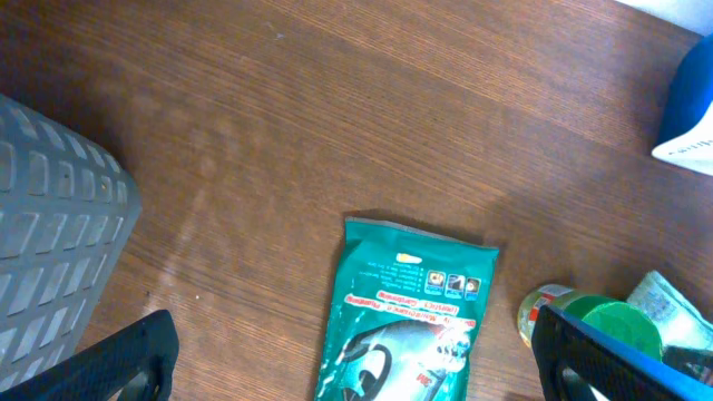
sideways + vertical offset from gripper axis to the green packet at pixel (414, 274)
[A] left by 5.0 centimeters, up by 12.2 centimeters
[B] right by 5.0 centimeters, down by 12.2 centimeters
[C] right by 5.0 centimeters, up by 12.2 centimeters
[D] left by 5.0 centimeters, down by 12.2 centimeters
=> B
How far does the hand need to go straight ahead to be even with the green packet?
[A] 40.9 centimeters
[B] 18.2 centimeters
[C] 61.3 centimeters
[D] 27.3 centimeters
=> B
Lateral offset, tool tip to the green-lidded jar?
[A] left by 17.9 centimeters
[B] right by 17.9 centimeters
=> B
